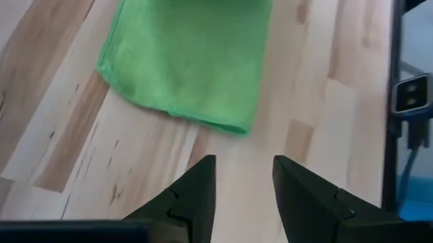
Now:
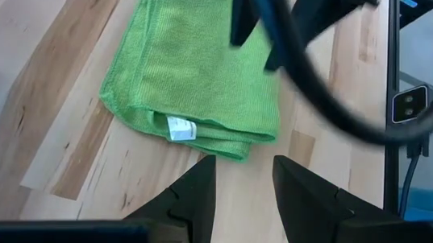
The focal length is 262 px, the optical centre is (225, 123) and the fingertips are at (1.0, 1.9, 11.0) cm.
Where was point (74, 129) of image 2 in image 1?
[59, 116]
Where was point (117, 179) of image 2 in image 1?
[106, 169]
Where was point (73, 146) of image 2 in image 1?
[59, 135]
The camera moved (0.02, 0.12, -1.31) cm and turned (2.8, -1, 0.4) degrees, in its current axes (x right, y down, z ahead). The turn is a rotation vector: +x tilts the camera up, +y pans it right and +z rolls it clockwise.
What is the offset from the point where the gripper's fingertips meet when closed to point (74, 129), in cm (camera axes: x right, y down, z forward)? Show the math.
Match in image 1: (59, 116)
Lens distortion: small
Corrected for the turn = (59, 116) rotated by (-2.8, 1, -0.4) degrees = (65, 130)
Disparity in x = 65 − 74 = -9 px, too small to triangulate
Depth by eye ≈ 22.8 cm
Right of the camera = (x − centre x) × depth / focal length = (74 − 225) × 22.8 / 262 = -13.1 cm
Down from the camera = (y − centre y) × depth / focal length = (129 − 123) × 22.8 / 262 = 0.5 cm
From the fingertips = (right, down, depth) − fingertips = (-13.1, 0.5, 22.8) − (1.0, 1.9, 11.0) = (-14.1, -1.4, 11.8) cm
Would the fingertips close on that exact spot? no
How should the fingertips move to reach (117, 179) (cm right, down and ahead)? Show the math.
Match in image 1: (106, 169)
Lens distortion: small
Corrected for the turn = (106, 169) rotated by (-2.8, 1, -0.4) degrees = (111, 183)
Disparity in x = 111 − 117 = -6 px, too small to triangulate
Depth by eye ≈ 22.7 cm
Right of the camera = (x − centre x) × depth / focal length = (117 − 225) × 22.7 / 262 = -9.4 cm
Down from the camera = (y − centre y) × depth / focal length = (179 − 123) × 22.7 / 262 = 4.9 cm
From the fingertips = (right, down, depth) − fingertips = (-9.4, 4.9, 22.7) − (1.0, 1.9, 11.0) = (-10.4, 3.0, 11.7) cm
Would the fingertips close on that exact spot? no
